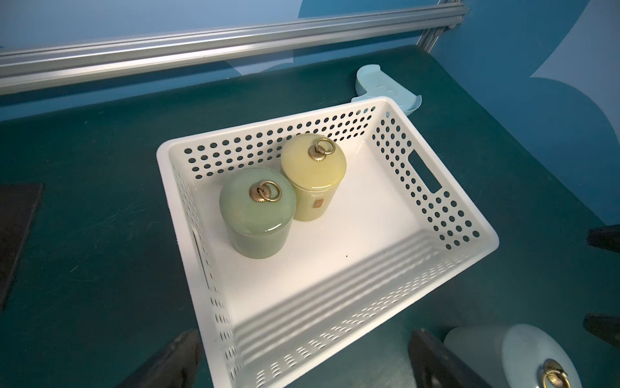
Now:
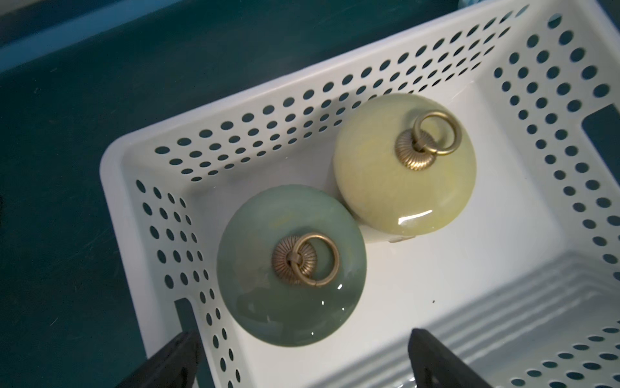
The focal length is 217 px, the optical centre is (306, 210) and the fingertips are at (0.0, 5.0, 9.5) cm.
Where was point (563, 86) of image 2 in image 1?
[397, 142]
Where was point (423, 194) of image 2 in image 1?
[321, 171]
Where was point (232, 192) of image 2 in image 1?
[218, 188]
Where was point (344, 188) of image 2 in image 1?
[286, 170]
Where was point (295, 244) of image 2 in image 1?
[260, 184]
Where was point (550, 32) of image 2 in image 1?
[387, 119]
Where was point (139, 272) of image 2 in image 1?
[177, 207]
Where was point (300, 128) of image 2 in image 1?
[265, 152]
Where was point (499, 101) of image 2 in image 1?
[377, 151]
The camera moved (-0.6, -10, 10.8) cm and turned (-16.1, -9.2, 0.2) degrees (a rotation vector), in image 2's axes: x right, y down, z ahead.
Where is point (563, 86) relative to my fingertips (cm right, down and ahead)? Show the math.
Match in image 1: (397, 142)
Lens distortion: small
Corrected for the turn = (397, 142) rotated by (16.1, 9.2, -0.2) degrees = (460, 55)
Parallax in x = 460 - 563 = -103 px
Pixels from centre = 460 - 306 = 154 px
Depth = (focal length · move right - pixels from centre · move ahead) / parallax = (217 · (-0.6) - 154 · 10.8) / (-103) = (-130.2 - 1663.2) / (-103) = -1793.4 / (-103) = 17.4 cm
Right of the camera ≈ 20.5 cm
Down from the camera ≈ -9.4 cm
From the fingertips = (right, down, depth) - fingertips = (20.5, -9.4, 17.4) - (0.0, 5.0, 9.5) = (20.5, -14.4, 7.9) cm
If I closed now, would that point be between the fingertips? no
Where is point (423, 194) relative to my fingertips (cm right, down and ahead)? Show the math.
Match in image 1: (321, 171)
Lens distortion: small
Corrected for the turn = (321, 171) rotated by (16.1, 9.2, -0.2) degrees = (360, 101)
Parallax in y = 101 - 194 = -93 px
Pixels from centre = 101 - 210 = -109 px
Depth = (focal length · move down - pixels from centre · move ahead) / parallax = (217 · (-10) - (-109) · 10.8) / (-93) = (-2170 - (-1177.2)) / (-93) = -992.8 / (-93) = 10.7 cm
Right of the camera = (x - centre x) · depth / focal length = (423 - 306) · 10.7 / 217 = 5.8 cm
Down from the camera = (y - centre y) · depth / focal length = (194 - 210) · 10.7 / 217 = -0.8 cm
From the fingertips = (right, down, depth) - fingertips = (5.8, -0.8, 10.7) - (0.0, 5.0, 9.5) = (5.8, -5.8, 1.2) cm
If I closed now, would that point be between the fingertips? no
